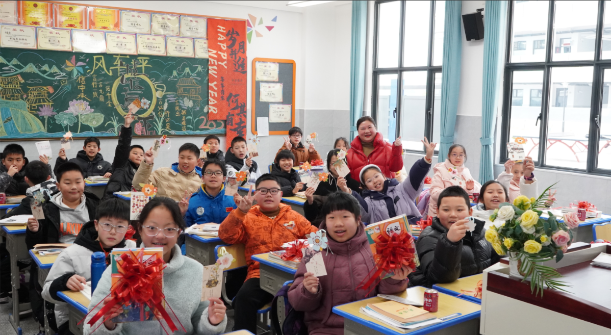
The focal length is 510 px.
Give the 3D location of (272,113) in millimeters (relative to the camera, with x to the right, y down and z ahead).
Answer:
(-602, -975, 9180)

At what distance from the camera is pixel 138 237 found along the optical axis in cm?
325

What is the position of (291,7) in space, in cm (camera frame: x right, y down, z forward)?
(-24, -287, 913)

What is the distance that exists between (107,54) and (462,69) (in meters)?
5.21

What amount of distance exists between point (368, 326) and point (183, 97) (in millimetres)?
6692

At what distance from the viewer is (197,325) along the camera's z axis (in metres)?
2.13

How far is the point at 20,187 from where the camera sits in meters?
5.30

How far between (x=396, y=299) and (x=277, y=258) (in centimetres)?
97

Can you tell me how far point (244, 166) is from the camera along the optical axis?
5582 millimetres

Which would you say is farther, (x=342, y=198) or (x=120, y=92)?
(x=120, y=92)

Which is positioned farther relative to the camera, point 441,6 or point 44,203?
point 441,6

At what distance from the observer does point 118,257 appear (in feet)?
6.00

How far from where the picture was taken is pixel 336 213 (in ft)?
8.34

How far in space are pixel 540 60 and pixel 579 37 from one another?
0.53 metres

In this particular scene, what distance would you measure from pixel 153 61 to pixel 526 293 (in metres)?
7.05

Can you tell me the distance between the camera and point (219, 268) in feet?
6.23

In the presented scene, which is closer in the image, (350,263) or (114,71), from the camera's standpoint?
(350,263)

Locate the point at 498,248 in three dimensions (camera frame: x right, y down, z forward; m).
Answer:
(0.78, 0.33, 2.07)

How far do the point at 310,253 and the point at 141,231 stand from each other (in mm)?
740

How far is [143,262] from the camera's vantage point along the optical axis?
6.03 ft

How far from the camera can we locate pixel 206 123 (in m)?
8.47

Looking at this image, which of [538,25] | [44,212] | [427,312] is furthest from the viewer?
[538,25]

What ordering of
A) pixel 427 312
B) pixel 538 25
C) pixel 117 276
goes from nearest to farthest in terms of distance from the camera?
pixel 117 276
pixel 427 312
pixel 538 25
